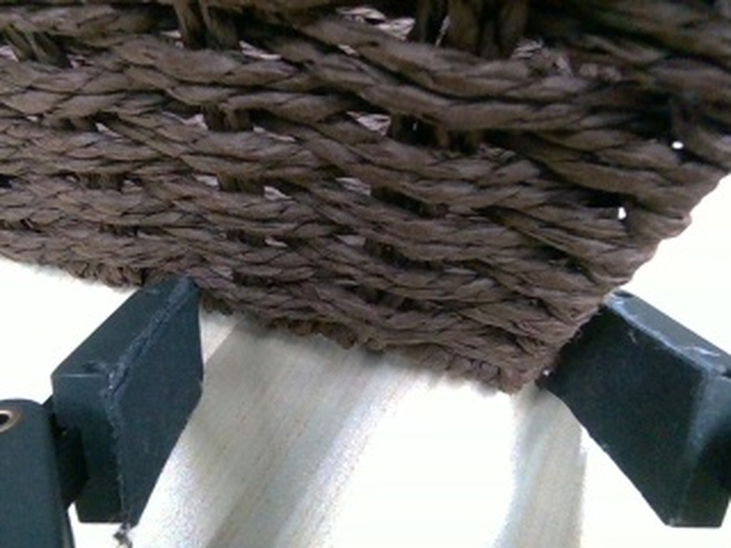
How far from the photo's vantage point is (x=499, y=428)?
102 millimetres

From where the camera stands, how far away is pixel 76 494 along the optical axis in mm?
59

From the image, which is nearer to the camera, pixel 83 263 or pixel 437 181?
pixel 437 181

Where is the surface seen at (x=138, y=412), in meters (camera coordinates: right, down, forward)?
(-0.031, 0.019, 0.065)

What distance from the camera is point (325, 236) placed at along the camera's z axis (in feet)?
0.259

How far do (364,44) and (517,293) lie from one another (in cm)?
3.8

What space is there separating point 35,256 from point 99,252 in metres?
0.029

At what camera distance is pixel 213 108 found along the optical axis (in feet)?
0.209

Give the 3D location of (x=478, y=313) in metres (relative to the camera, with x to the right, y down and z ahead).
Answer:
(0.016, 0.006, 0.073)

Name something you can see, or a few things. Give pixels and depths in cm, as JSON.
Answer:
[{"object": "tabletop", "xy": [341, 446], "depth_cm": 9.8}]

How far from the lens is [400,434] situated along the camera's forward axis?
10.0 centimetres

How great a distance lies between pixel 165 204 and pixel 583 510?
3.71 inches

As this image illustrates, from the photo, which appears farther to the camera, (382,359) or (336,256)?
(382,359)

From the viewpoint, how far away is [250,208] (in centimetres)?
7.6

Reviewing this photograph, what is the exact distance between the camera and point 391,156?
6.2 cm

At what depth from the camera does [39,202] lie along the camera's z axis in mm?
88

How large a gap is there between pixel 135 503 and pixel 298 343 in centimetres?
4.9

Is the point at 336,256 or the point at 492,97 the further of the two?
the point at 336,256
